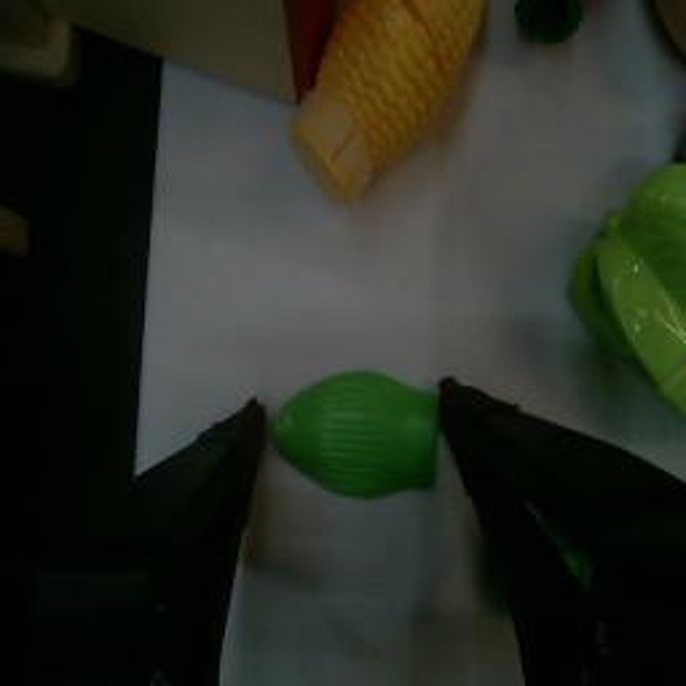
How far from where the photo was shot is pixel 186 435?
0.504 ft

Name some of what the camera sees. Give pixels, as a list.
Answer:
- yellow plastic corn cob (389, 89)
- white mat (403, 298)
